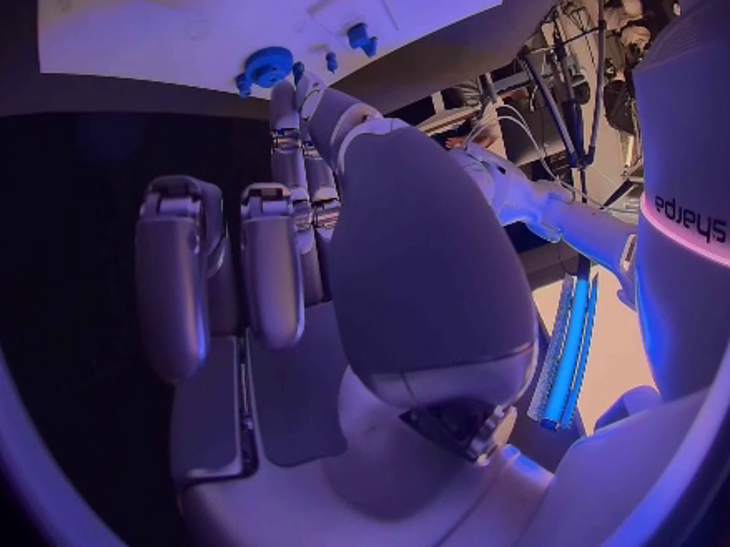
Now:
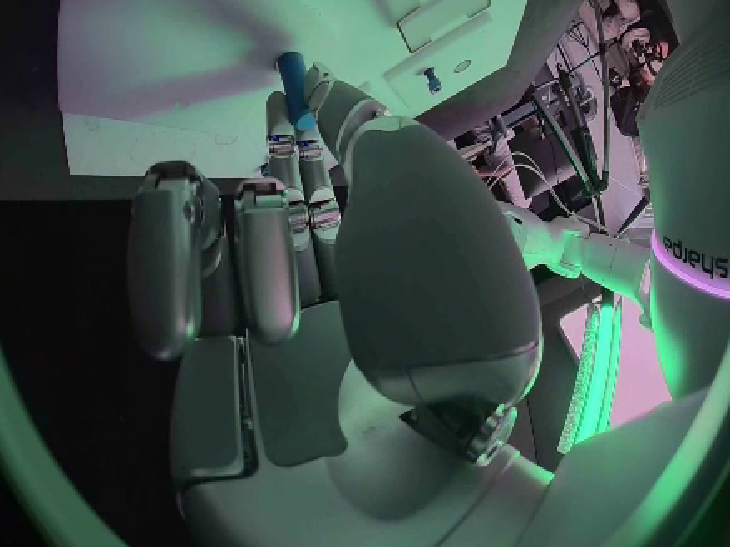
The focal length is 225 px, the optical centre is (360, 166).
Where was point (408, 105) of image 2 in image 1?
[397, 26]
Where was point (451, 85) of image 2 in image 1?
[442, 8]
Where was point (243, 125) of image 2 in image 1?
[219, 13]
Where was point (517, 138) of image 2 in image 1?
[506, 107]
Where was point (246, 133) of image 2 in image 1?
[223, 26]
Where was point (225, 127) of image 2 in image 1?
[200, 13]
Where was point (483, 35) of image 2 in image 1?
out of view
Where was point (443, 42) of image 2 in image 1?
out of view
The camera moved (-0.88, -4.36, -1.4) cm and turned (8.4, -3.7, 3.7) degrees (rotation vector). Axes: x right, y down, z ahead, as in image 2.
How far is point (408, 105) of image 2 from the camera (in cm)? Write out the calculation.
In image 1: (397, 26)
Lens distortion: too large to triangulate
Depth ≈ 29.0 cm
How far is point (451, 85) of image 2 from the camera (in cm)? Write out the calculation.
In image 1: (442, 8)
Lens distortion: too large to triangulate
Depth ≈ 28.4 cm
